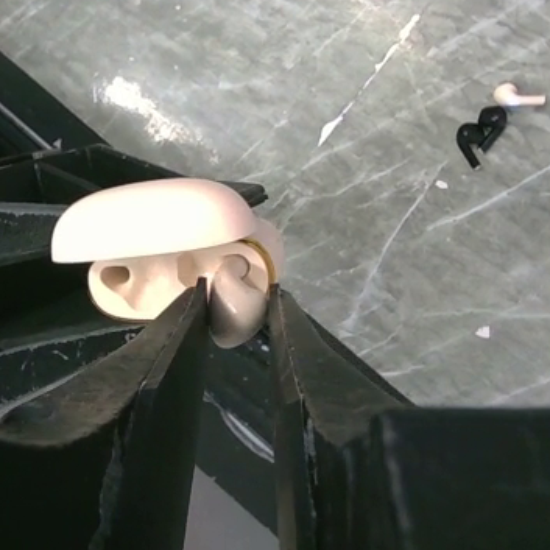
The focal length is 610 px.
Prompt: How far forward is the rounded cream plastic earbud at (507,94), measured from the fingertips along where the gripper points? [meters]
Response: Approximately 0.235 meters.

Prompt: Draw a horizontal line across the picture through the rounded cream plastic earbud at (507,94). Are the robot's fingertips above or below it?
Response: Below.

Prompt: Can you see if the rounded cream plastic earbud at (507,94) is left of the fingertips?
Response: Nope

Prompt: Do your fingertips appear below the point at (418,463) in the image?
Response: Nope.

